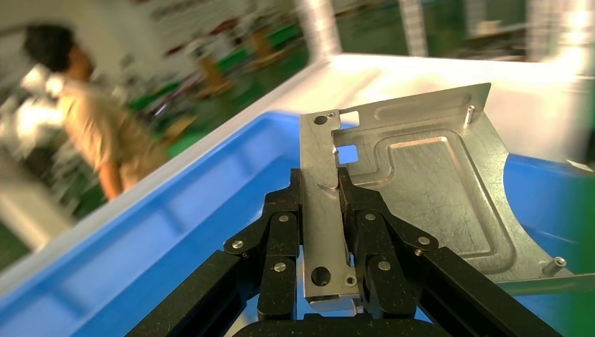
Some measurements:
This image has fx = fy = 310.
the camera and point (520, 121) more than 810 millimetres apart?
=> No
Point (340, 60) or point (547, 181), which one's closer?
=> Point (547, 181)
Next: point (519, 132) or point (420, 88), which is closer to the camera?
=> Point (519, 132)
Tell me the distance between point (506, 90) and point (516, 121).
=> 74 millimetres
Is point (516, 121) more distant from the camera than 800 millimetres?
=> No
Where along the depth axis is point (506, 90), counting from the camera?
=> 437 millimetres
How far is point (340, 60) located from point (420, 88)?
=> 202 millimetres
